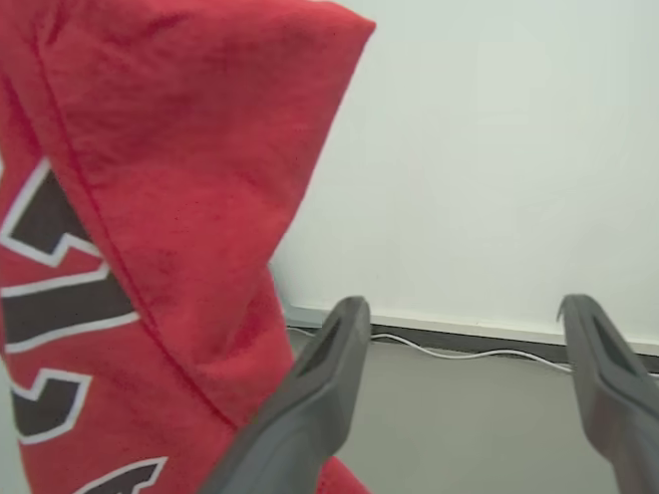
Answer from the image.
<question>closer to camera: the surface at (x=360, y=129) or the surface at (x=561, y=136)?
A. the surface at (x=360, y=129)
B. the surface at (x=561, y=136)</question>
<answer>B.</answer>
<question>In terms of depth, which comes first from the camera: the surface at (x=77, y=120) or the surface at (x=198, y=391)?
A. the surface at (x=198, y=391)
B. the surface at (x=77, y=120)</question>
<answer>B.</answer>
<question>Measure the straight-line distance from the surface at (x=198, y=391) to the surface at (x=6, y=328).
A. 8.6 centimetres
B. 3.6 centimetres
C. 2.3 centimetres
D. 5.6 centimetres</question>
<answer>D.</answer>
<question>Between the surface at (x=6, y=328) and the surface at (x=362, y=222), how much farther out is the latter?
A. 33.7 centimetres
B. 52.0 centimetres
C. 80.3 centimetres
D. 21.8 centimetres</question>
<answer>C.</answer>
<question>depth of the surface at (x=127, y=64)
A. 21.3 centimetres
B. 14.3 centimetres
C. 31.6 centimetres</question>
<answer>B.</answer>
